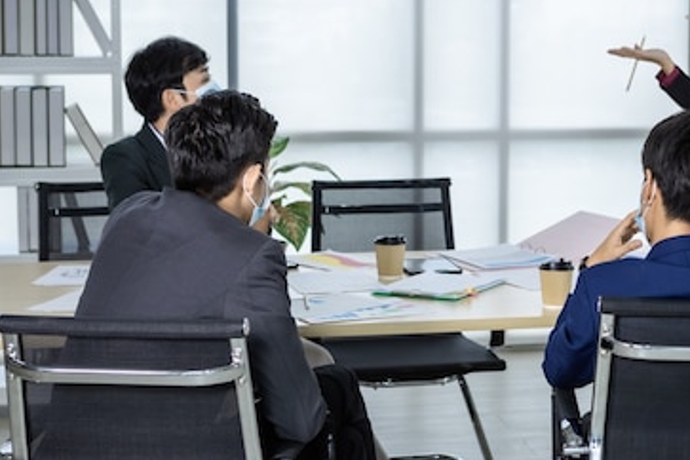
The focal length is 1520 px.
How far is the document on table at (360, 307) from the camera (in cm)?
329.9
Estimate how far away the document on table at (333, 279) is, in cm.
362.5
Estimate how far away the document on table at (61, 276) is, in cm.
370.7
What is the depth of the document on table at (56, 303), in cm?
326.9
